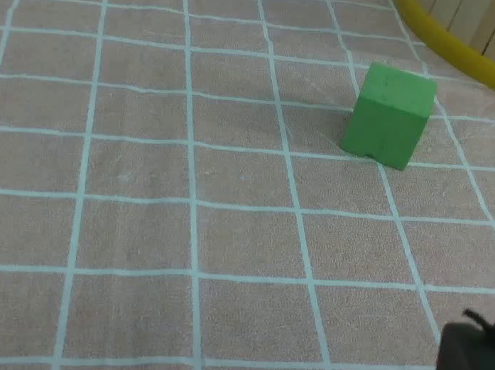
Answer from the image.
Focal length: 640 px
1. Give me the range from the camera to the green cube located at (394, 105). Answer in cm. A rough figure will do.
30
2. I'm curious how wide the green cube located at (394, 105) is. Answer in cm. A rough figure will do.
3
